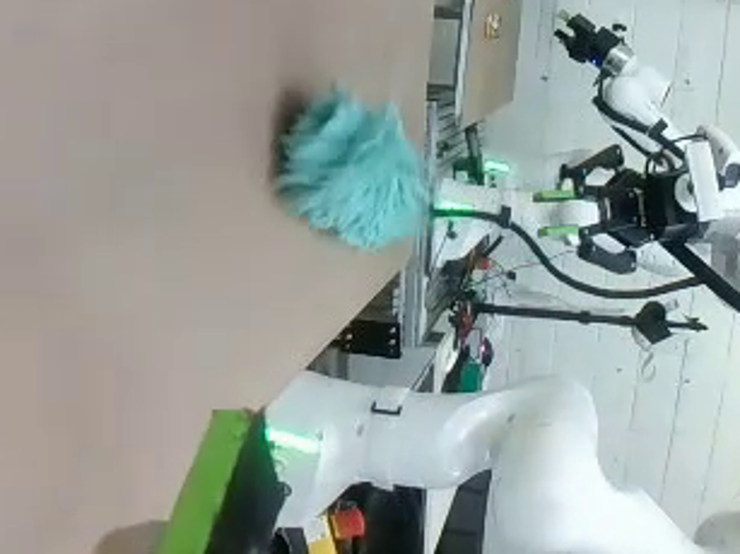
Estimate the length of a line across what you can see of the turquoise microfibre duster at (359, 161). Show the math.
Physical size: about 10.5 cm
Endpoints: (338, 236), (374, 109)
Size in pixels = sqrt((374 - 338)^2 + (236 - 109)^2) = 132 px
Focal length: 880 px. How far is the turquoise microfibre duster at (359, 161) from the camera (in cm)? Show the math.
Distance from the camera = focal length * physical size / size in pixels = 880 * 10.5 / 132 = 70.0 cm
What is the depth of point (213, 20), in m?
0.464
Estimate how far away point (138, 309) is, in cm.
41.4
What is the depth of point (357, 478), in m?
0.933
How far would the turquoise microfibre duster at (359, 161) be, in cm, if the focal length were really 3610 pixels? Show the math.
Distance from the camera = focal length * physical size / size in pixels = 3610 * 10.5 / 132 = 287.2 cm
